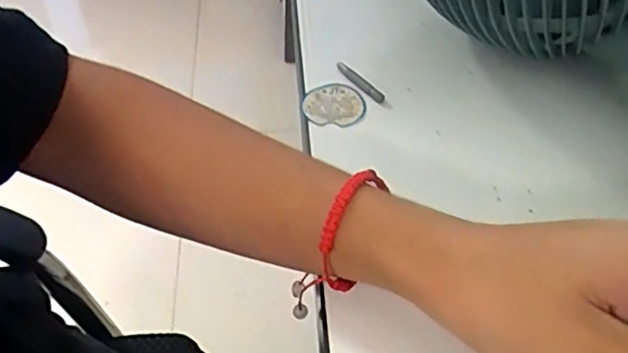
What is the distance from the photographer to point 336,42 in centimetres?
86.7

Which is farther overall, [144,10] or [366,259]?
[144,10]

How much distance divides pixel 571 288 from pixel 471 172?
163mm

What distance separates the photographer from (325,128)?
15.53 inches

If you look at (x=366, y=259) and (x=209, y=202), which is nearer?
(x=366, y=259)

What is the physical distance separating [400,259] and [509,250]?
4.3cm

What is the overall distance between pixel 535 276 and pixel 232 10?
179.1cm

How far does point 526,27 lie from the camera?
0.38 meters

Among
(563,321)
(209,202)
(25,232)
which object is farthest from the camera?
(25,232)

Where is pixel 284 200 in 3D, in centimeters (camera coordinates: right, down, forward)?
(-1.4, 1.1, 27.5)

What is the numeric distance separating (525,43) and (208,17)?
1.67m

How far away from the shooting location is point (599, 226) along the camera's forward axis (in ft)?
0.72

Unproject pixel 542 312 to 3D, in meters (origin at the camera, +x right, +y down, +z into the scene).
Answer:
(0.082, 0.048, 0.211)

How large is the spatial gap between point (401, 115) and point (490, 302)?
20.8 centimetres

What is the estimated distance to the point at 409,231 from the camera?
25.3 cm

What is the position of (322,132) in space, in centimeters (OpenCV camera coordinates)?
(0.6, -2.9, 39.5)

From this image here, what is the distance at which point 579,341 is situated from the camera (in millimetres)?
205

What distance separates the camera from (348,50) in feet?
2.80

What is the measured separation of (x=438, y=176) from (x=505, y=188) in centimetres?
4.4

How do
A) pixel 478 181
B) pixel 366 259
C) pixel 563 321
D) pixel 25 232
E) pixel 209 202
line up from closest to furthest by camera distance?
1. pixel 563 321
2. pixel 366 259
3. pixel 209 202
4. pixel 478 181
5. pixel 25 232

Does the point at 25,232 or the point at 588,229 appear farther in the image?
the point at 25,232

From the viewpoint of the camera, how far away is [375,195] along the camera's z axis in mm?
270

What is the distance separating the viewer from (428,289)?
0.24 metres
